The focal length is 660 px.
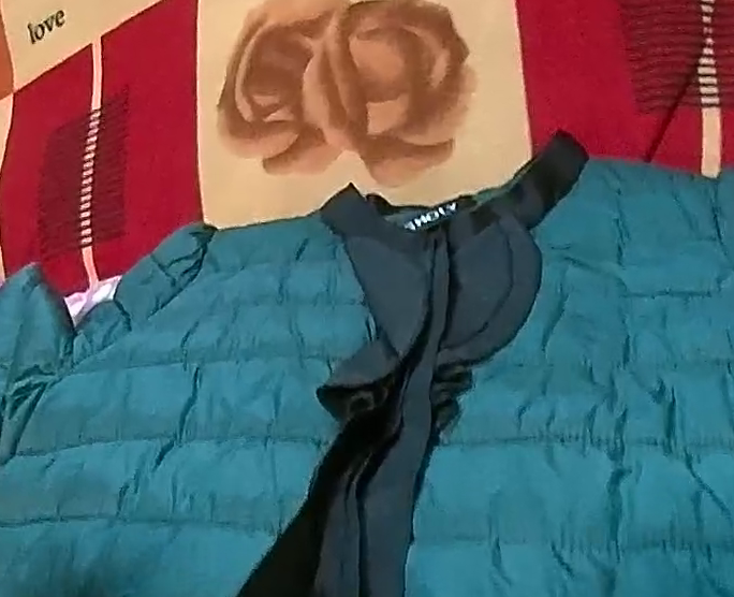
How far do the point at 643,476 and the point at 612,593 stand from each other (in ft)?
0.166

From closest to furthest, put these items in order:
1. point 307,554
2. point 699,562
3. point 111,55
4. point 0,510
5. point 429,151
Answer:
point 699,562
point 307,554
point 0,510
point 429,151
point 111,55

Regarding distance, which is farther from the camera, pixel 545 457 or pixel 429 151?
pixel 429 151

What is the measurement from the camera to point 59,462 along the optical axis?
0.991 ft

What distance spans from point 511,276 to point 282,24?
1.033 feet

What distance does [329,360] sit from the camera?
31.2cm

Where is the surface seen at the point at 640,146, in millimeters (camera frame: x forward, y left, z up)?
(416, -173, 111)

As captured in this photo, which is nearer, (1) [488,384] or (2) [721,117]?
(1) [488,384]

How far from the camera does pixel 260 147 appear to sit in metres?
0.518

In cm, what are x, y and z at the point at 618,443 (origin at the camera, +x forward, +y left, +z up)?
(22.0, -9.0, -5.1)

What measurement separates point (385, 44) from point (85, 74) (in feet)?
1.071

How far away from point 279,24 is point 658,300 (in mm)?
377

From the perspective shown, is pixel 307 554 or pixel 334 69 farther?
pixel 334 69

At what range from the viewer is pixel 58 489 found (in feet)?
0.938

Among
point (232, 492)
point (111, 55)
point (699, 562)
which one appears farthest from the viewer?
point (111, 55)

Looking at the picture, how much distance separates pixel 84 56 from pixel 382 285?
0.474 metres

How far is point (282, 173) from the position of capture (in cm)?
51.2

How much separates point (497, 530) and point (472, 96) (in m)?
0.340

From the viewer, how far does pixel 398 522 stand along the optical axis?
0.212 meters

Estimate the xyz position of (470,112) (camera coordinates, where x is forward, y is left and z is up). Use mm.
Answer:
(458, -65, 134)

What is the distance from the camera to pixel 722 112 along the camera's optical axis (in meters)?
0.397

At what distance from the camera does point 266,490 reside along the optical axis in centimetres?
24.5

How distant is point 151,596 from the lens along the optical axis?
21.6cm
